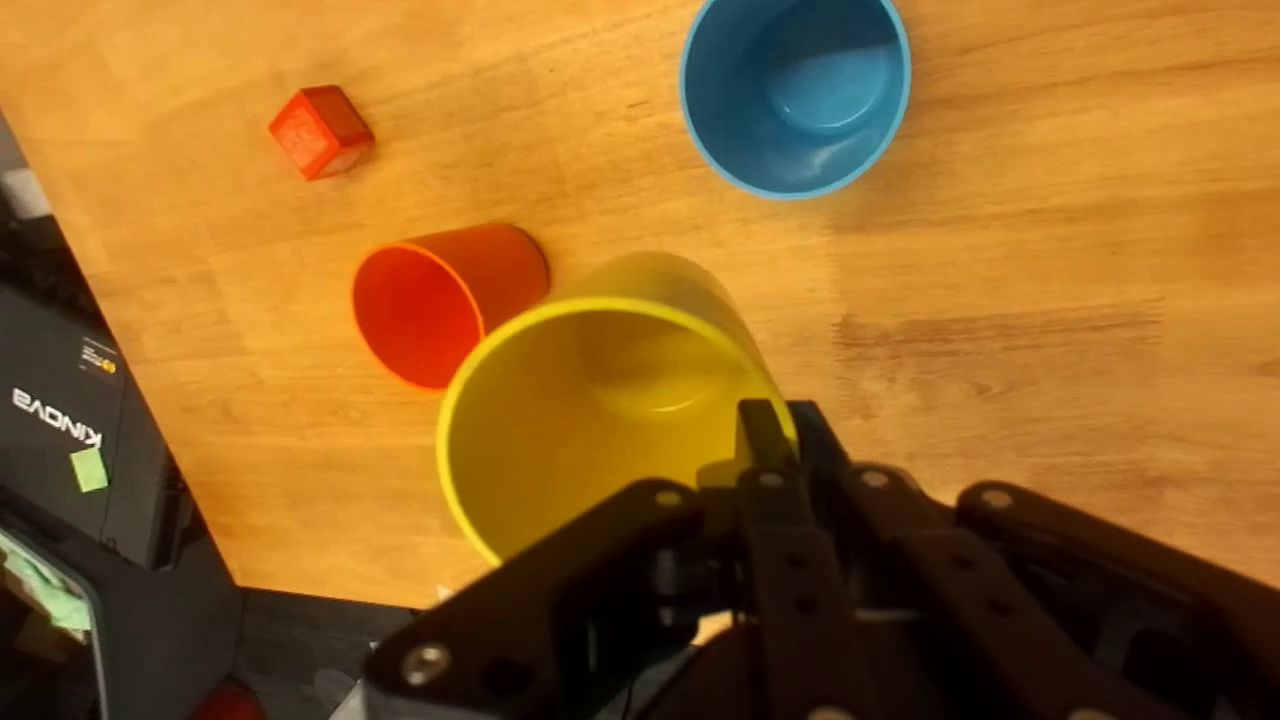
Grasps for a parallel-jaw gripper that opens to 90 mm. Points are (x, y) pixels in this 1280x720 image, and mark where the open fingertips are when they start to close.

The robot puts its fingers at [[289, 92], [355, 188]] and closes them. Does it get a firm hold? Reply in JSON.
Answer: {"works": true}

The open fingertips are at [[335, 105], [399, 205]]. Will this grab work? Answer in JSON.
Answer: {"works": false, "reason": "finger_hits_object"}

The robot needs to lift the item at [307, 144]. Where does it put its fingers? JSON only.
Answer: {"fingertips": [[276, 93], [386, 171]]}

